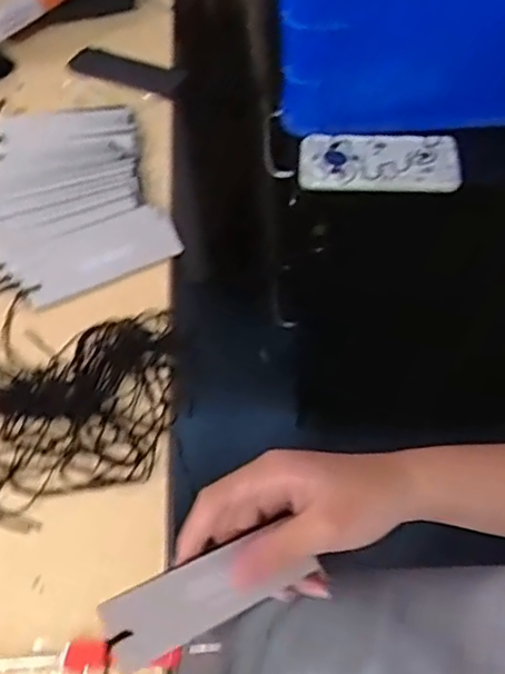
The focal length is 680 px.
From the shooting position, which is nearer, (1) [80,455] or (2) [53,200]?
(1) [80,455]

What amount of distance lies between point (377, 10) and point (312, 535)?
565 millimetres

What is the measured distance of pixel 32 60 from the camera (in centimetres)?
69.2

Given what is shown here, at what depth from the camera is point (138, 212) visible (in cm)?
54.8

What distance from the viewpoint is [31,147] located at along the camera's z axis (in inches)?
23.80

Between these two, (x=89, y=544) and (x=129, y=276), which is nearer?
(x=89, y=544)

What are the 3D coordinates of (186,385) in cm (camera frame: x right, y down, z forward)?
(-11.5, 8.4, 118.0)

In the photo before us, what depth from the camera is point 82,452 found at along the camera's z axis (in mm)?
451

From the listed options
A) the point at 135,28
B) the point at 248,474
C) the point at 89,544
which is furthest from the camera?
the point at 135,28

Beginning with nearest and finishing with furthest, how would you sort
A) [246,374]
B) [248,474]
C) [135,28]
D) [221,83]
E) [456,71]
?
[248,474] → [135,28] → [456,71] → [221,83] → [246,374]

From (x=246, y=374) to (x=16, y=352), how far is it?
755 mm

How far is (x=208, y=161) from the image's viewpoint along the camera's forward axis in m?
1.132

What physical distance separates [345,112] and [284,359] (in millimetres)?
494

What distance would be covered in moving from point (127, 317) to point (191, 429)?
2.275 feet

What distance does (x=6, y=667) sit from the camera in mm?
376

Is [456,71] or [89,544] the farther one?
[456,71]

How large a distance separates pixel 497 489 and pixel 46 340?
0.325 metres

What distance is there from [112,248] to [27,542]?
0.231m

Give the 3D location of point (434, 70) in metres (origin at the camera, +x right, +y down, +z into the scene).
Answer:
(0.217, -0.319, 0.814)

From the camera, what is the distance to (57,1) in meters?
0.695

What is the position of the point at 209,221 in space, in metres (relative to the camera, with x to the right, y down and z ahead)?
(-0.082, -0.219, 1.285)

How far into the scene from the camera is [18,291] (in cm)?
52.4

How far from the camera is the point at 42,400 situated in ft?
1.541
